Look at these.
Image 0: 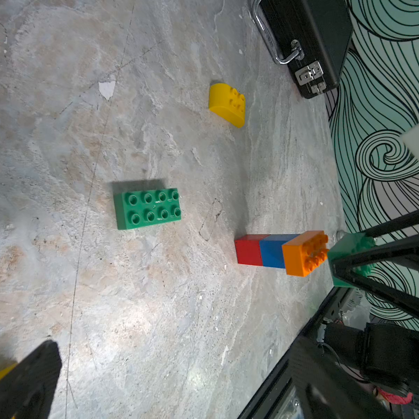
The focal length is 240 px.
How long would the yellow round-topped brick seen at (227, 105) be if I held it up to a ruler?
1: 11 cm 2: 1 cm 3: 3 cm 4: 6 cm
4: 6 cm

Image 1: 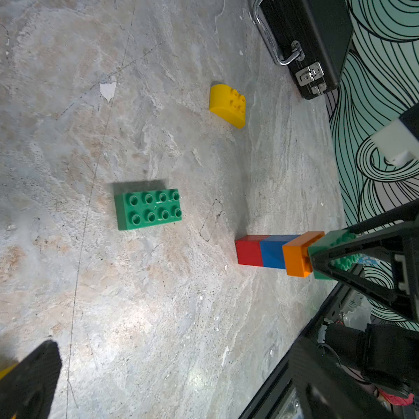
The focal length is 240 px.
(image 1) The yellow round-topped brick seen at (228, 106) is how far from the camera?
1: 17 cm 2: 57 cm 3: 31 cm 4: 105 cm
3: 31 cm

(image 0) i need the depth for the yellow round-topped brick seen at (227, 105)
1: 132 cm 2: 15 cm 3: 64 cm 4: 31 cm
4: 31 cm

